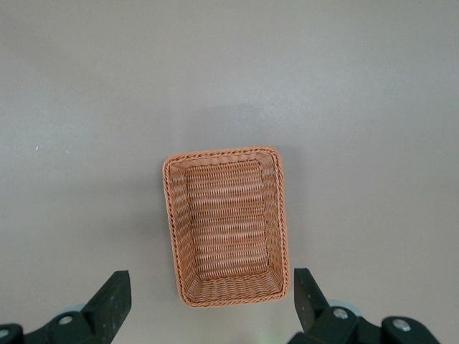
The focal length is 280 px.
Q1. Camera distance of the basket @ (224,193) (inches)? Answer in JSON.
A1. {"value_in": 24.7}

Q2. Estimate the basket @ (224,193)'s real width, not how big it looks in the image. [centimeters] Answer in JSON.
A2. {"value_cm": 24.1}

